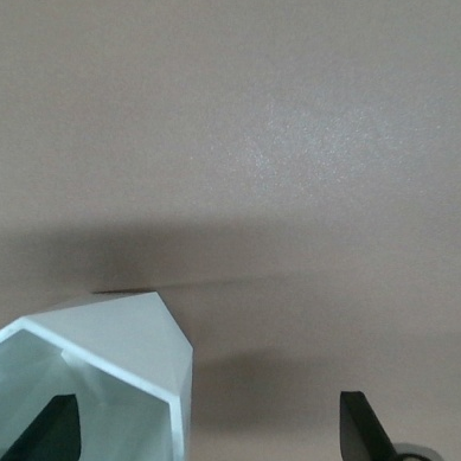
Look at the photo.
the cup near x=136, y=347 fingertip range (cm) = 3.3
